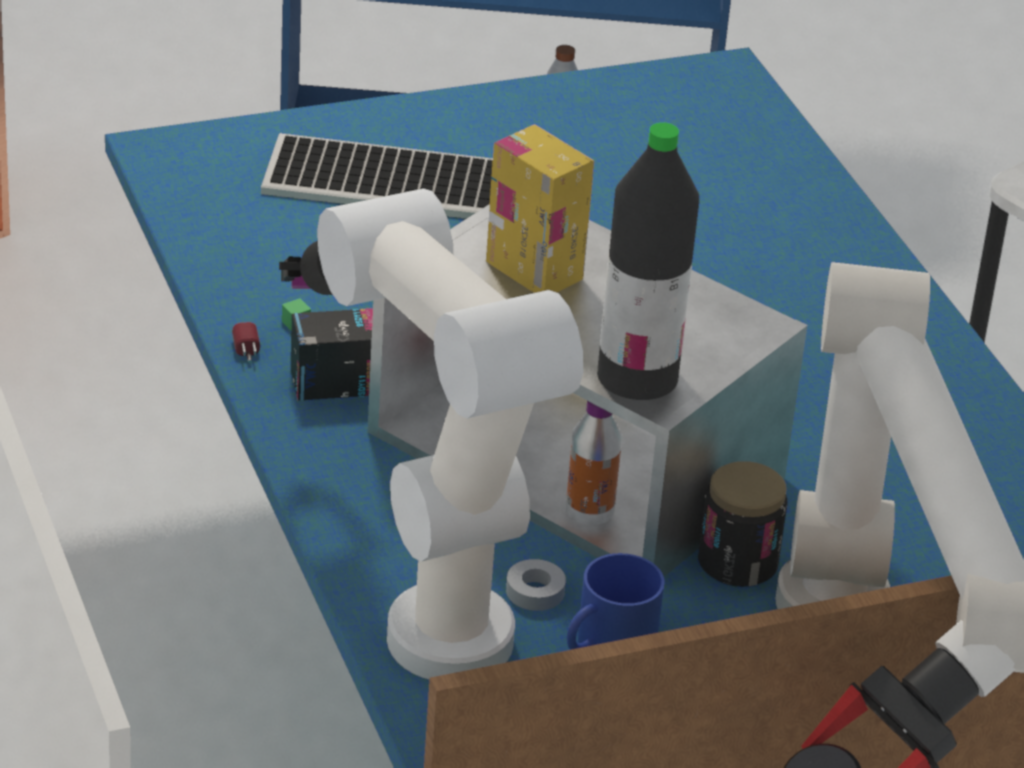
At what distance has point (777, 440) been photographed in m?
3.54

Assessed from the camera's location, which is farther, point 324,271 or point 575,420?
point 575,420

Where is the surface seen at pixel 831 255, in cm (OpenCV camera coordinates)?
(40.5, -16.3, 397.8)

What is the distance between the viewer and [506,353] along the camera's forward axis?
2.97 meters

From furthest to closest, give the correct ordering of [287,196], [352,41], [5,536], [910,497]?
1. [352,41]
2. [287,196]
3. [910,497]
4. [5,536]

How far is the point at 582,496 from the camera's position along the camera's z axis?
346.7cm

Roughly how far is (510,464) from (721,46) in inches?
63.53

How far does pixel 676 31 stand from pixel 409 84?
0.53 metres

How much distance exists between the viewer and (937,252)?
16.884 ft

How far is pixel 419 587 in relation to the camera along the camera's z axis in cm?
327.4

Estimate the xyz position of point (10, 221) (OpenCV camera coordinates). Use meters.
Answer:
(-0.807, -0.261, 5.049)

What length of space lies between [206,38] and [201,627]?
157.5 cm

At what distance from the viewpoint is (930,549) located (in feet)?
11.54

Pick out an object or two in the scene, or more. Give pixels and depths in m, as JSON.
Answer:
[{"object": "jar", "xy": [743, 524], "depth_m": 3.383}, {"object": "bottle", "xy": [649, 272], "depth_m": 3.246}]

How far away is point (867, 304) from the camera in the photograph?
320.1 cm

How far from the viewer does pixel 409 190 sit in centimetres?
400.9

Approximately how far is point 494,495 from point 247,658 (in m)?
1.17

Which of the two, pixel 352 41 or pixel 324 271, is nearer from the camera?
pixel 324 271
